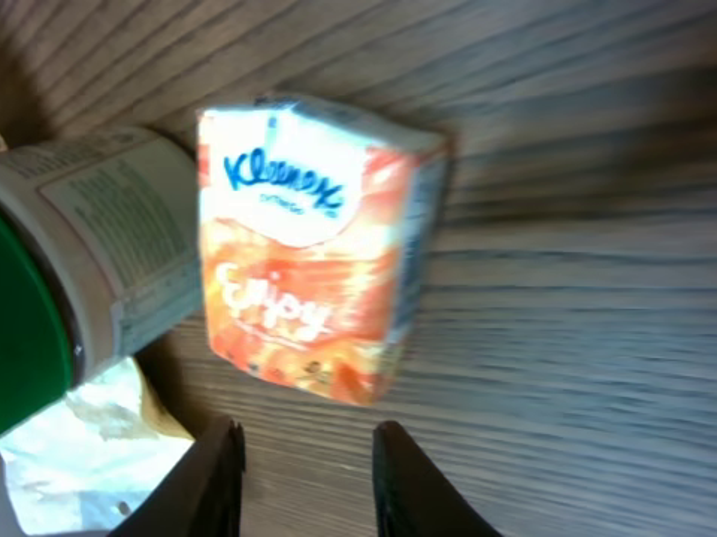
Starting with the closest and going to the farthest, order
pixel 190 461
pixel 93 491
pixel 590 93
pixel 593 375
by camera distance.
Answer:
1. pixel 190 461
2. pixel 590 93
3. pixel 593 375
4. pixel 93 491

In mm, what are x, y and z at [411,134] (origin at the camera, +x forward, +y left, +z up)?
(109, -12, 30)

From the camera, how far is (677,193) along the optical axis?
9.9cm

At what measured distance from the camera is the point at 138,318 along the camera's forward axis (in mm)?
124

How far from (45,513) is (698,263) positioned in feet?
1.01

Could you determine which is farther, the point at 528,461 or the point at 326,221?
the point at 528,461

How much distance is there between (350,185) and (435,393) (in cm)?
7.5

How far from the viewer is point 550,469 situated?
0.14 meters

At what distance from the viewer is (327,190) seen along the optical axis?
10.1 centimetres

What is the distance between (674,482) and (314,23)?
142mm

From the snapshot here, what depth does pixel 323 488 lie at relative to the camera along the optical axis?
0.19 meters

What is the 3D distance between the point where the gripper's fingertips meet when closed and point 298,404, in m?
0.09

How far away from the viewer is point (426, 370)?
144 mm

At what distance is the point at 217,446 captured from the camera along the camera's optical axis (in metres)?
0.08

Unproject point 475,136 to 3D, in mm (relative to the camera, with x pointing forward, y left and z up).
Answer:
(111, -26, 30)

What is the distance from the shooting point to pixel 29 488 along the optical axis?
0.806ft

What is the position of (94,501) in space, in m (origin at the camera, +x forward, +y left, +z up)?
(0.235, 0.134, -0.119)

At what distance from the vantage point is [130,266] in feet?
0.39

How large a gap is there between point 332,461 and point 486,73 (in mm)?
142

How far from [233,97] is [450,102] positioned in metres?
0.06

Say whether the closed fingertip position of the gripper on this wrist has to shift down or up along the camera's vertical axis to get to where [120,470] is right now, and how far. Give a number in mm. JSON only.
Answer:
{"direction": "down", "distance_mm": 57}

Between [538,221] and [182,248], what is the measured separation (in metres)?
0.09

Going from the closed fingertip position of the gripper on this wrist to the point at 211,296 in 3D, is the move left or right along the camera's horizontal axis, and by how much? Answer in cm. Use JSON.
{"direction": "left", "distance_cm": 3.1}

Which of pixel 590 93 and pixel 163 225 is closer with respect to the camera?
pixel 590 93

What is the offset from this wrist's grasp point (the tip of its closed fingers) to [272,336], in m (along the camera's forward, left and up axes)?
(0.028, 0.014, 0.017)

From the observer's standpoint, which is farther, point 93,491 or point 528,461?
point 93,491

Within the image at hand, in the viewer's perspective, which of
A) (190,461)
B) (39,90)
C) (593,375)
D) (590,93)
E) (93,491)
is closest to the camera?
(190,461)
